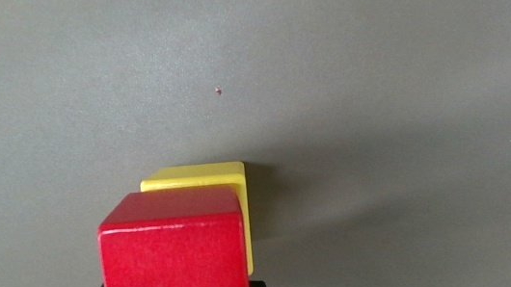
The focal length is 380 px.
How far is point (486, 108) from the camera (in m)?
0.205
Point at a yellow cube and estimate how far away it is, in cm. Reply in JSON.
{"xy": [223, 172], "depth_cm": 18.8}
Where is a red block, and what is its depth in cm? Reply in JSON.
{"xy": [172, 243], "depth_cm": 12.6}
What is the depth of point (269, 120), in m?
0.215
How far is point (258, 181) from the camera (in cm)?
21.9
